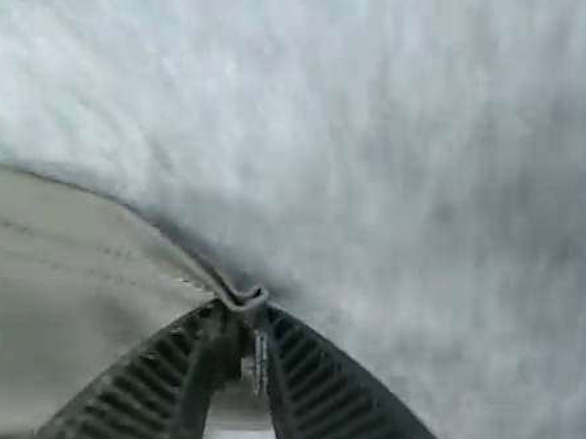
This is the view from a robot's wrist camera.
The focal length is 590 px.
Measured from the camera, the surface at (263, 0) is 12.4 cm away.
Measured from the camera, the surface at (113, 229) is 14.0 cm away.
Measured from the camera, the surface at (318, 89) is 13.1 cm away.
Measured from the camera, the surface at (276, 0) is 12.4 cm away.
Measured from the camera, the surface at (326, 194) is 14.0 cm away.
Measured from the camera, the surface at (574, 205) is 13.9 cm away.
